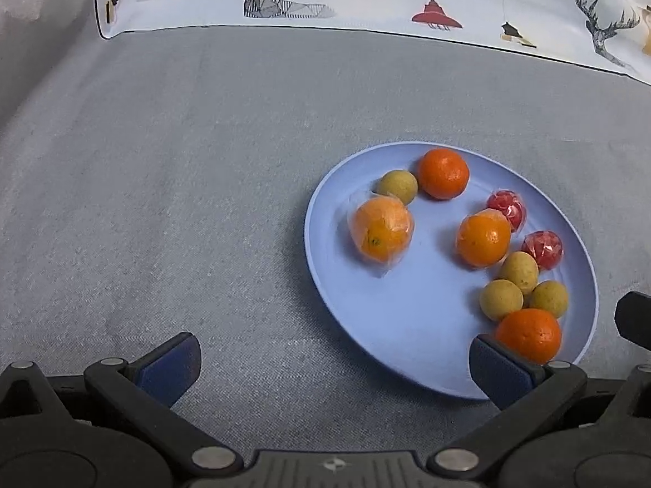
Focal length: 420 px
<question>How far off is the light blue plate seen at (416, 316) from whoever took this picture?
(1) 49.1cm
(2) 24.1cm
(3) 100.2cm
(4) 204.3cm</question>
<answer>(2)</answer>
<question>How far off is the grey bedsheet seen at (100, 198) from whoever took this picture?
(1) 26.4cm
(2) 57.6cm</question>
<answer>(1)</answer>
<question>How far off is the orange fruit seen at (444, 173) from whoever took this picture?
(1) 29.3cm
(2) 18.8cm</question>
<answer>(1)</answer>
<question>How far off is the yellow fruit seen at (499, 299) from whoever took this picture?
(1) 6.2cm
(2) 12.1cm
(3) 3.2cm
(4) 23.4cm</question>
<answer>(4)</answer>
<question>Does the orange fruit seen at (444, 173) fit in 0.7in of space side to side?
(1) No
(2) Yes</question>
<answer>(1)</answer>
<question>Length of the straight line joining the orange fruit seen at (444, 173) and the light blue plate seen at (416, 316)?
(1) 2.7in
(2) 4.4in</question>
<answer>(2)</answer>
